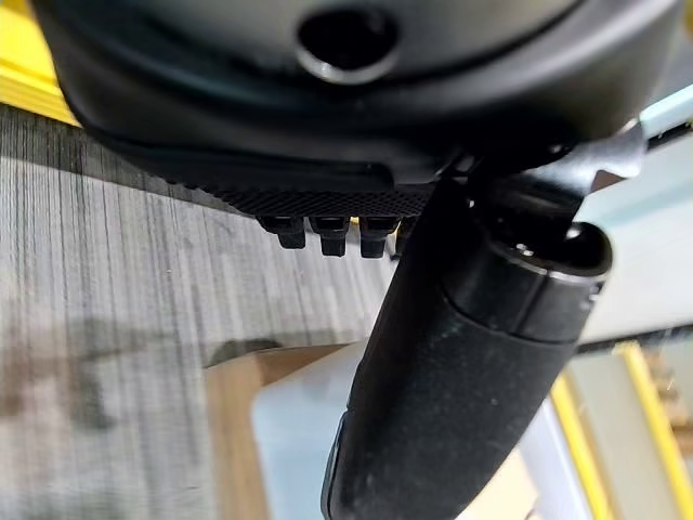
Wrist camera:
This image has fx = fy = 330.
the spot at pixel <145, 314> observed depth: 55 centimetres
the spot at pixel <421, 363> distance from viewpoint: 7 centimetres
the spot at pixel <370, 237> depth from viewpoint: 14 centimetres
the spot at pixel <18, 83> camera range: 34 centimetres
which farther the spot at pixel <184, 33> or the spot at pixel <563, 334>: the spot at pixel <563, 334>
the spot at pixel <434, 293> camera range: 6 centimetres
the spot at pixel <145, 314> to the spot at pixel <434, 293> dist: 62 centimetres
